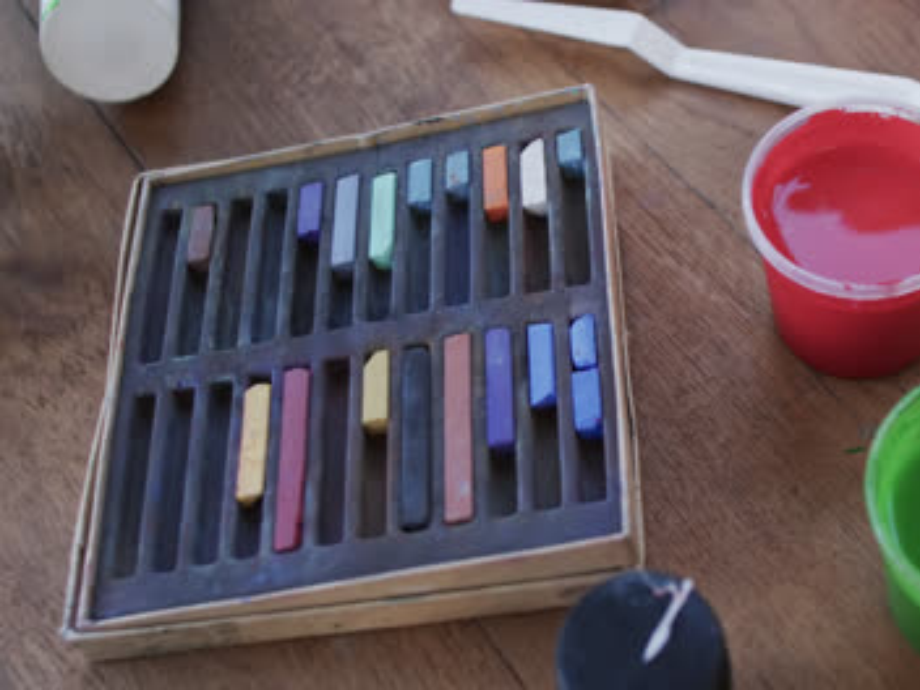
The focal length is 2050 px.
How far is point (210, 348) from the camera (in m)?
0.65
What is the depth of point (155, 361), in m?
0.66
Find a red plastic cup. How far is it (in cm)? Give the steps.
Pixel: (863, 307)
Opposite edges: (829, 372), (916, 111)
Size in pixels = √((916 - 829)² + (372 - 111)²) = 275 px
True size ≈ 8.2 cm
Distance = focal length · true size / size in pixels = 2050 · 8.2 / 275 = 61.1 cm
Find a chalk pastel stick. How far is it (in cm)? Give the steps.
Pixel: (456, 429)
Opposite edges: (456, 335), (458, 521)
Size in pixels = √((458 - 456)² + (521 - 335)²) = 186 px
True size ≈ 5.6 cm
Distance = focal length · true size / size in pixels = 2050 · 5.6 / 186 = 61.7 cm
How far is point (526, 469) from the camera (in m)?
0.61
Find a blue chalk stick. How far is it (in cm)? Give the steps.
Pixel: (500, 390)
Opposite edges: (495, 330), (503, 450)
Size in pixels = √((503 - 495)² + (450 - 330)²) = 120 px
True size ≈ 3.7 cm
Distance = focal length · true size / size in pixels = 2050 · 3.7 / 120 = 63.2 cm
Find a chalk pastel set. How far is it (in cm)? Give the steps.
Pixel: (364, 388)
Opposite edges: (66, 623), (605, 194)
Size in pixels = √((605 - 66)² + (623 - 194)²) = 689 px
True size ≈ 21.3 cm
Distance = focal length · true size / size in pixels = 2050 · 21.3 / 689 = 63.4 cm
